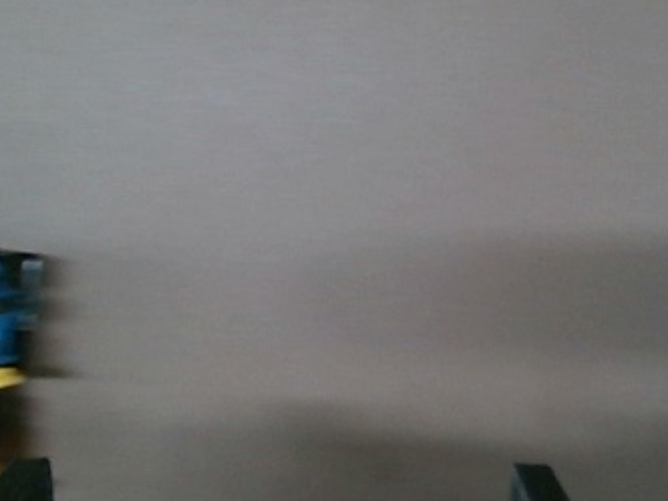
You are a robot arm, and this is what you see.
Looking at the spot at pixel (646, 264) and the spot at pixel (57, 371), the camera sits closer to the spot at pixel (646, 264).
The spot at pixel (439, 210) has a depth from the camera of 22 cm.
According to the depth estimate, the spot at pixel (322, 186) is 23 cm from the camera.
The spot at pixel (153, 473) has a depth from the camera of 25 cm.
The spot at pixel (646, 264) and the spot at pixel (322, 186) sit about 9 cm from each other.
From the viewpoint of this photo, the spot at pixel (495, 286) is 22 cm away.
